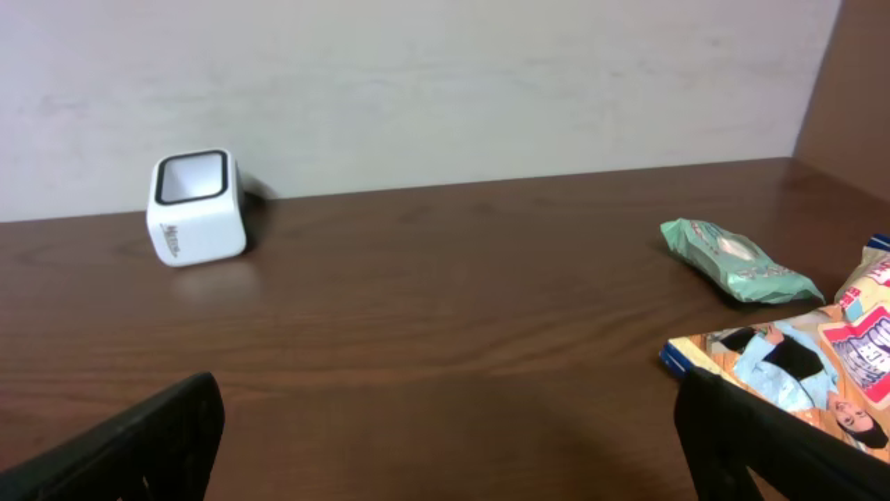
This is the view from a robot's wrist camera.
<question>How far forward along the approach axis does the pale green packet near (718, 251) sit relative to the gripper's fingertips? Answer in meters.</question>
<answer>0.286</answer>
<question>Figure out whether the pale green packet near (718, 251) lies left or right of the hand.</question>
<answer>right</answer>
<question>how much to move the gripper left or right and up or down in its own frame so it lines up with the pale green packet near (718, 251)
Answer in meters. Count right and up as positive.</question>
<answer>[0.241, -0.094]</answer>
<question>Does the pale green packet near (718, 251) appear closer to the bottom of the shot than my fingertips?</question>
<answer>no</answer>
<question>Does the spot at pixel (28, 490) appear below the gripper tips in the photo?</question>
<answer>yes</answer>
